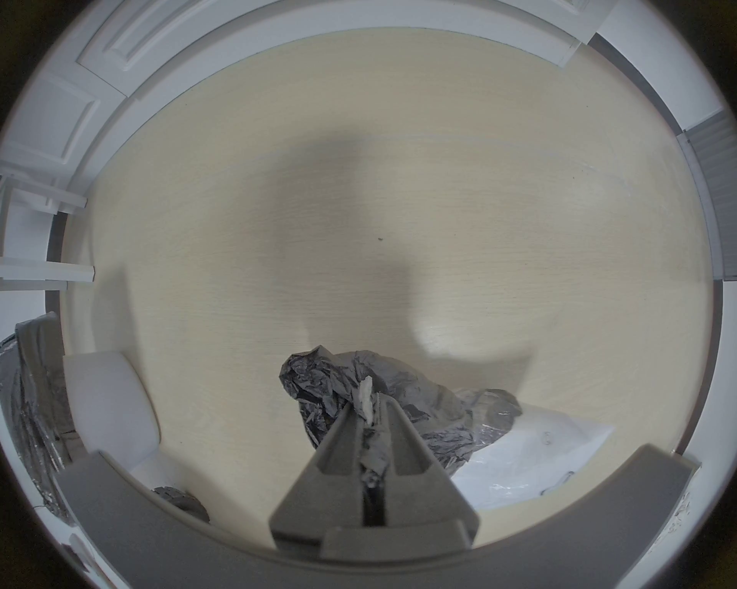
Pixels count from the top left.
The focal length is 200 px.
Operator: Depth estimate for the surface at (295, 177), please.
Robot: I'd say 15.3 cm.
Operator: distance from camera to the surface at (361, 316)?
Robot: Looks like 15.0 cm.
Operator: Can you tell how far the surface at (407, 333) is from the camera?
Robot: Approximately 14.8 cm.
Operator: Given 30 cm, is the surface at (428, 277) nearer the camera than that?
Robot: yes
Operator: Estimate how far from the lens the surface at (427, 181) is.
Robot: Close to 14.6 cm.
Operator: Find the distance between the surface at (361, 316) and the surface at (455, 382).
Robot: Around 9.5 cm.
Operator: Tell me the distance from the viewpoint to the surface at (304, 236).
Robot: Roughly 15.3 cm from the viewpoint.
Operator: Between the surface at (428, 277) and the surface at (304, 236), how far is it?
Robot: Just about 10.2 cm.
